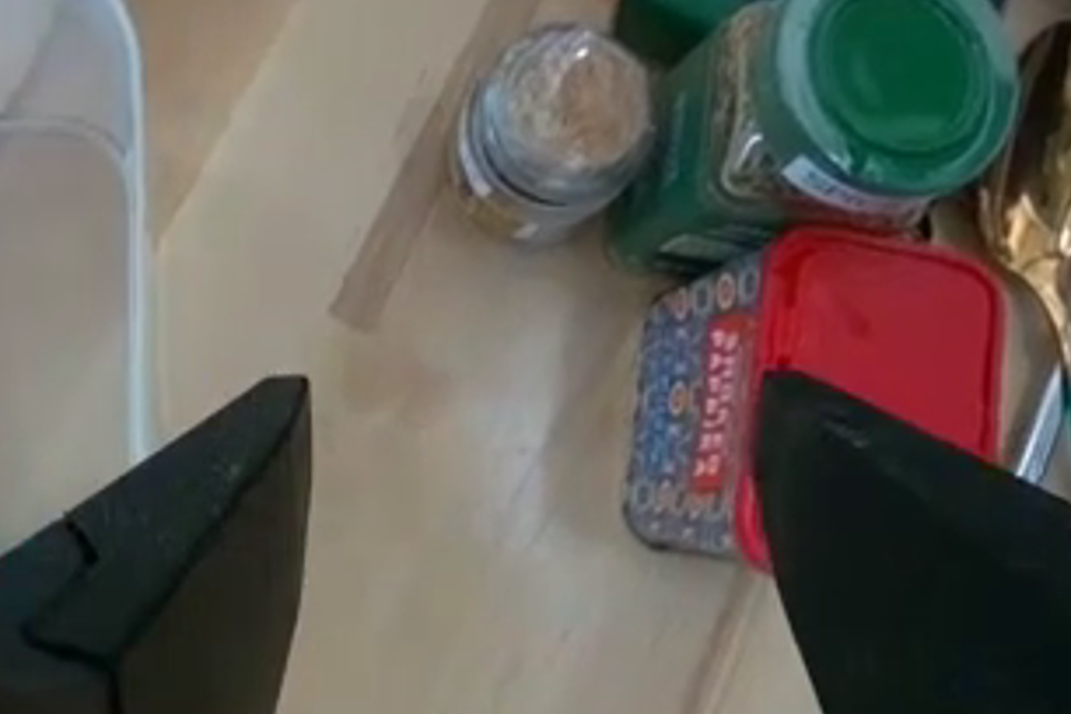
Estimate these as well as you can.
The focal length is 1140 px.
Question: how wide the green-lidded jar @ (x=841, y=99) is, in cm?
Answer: about 4.0 centimetres

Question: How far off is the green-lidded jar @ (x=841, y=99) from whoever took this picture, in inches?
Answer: about 7.4 inches

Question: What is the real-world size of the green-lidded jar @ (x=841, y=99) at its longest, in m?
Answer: about 0.067 metres

